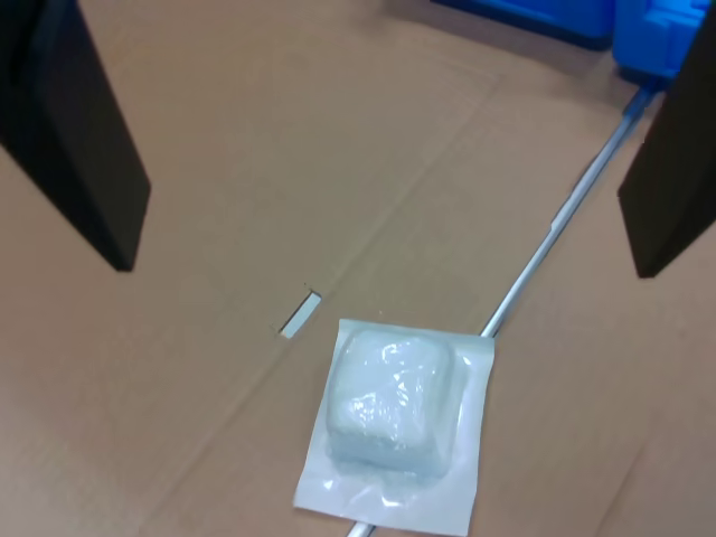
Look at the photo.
From this vantage point, how far off is the spot at <35, 229>? (Unit: m)
0.405

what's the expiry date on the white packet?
Can't tell, there's no readable date on it in this photo.

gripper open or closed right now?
Open, jaws are apart.

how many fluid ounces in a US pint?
16 fl oz

Say the depth of the small square cotton packet at <397, 420>. (Unit: m)
0.275

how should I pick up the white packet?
Gently by the raised middle, don't crush it.

